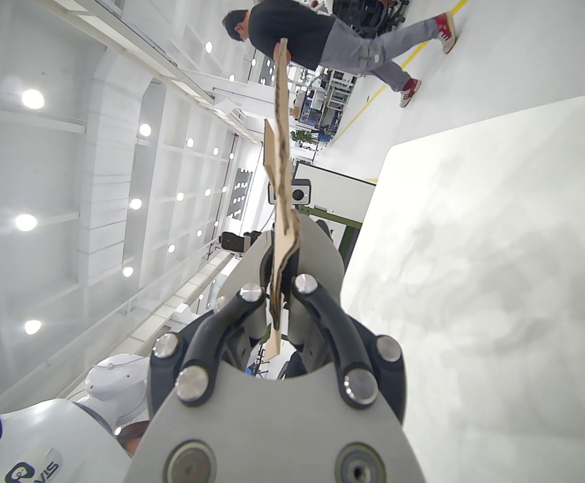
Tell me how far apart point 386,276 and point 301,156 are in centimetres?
599.8

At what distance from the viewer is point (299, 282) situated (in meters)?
0.09

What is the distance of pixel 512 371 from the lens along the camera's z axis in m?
0.17

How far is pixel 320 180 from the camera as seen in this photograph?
1562 millimetres

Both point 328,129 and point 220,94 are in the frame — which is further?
point 328,129

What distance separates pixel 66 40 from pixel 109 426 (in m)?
3.88

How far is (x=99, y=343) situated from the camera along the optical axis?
4.04 meters

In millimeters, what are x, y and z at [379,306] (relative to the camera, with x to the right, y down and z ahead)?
(163, 121, 423)

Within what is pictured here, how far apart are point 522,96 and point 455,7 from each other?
133.1cm

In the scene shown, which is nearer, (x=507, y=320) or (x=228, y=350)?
(x=228, y=350)

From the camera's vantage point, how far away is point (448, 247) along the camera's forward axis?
0.28 metres

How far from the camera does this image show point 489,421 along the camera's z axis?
7.09 inches

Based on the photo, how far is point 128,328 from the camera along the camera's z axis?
4.68 m

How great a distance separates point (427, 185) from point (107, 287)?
5234mm

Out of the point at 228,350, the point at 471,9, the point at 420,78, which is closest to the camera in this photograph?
the point at 228,350

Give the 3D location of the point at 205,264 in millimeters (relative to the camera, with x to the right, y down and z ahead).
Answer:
(-2631, 673, 6745)

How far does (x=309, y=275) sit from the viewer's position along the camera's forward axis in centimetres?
8.8
